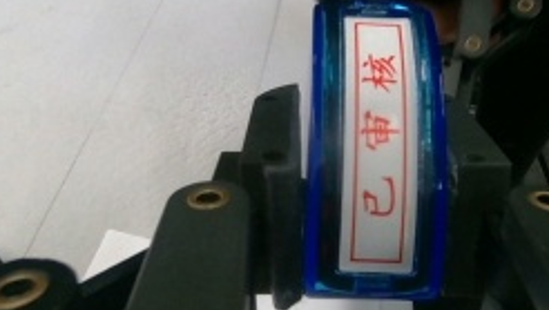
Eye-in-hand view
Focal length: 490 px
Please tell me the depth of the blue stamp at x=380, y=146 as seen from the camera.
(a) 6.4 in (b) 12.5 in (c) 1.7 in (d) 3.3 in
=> d
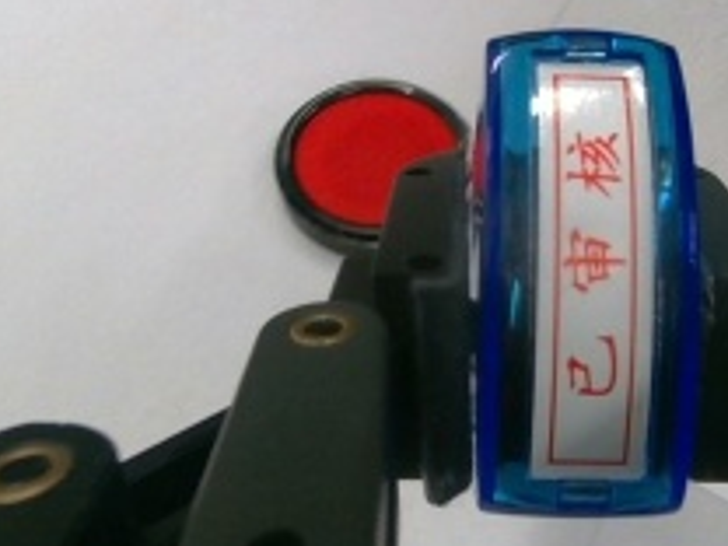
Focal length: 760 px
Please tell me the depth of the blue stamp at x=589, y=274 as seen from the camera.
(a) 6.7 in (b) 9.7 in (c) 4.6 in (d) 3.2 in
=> d
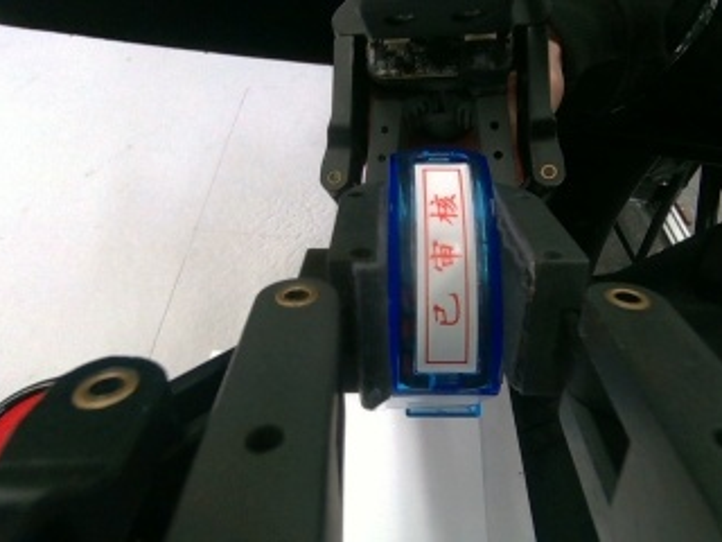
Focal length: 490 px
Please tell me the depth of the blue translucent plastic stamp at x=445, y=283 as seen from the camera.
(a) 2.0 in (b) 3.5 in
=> b
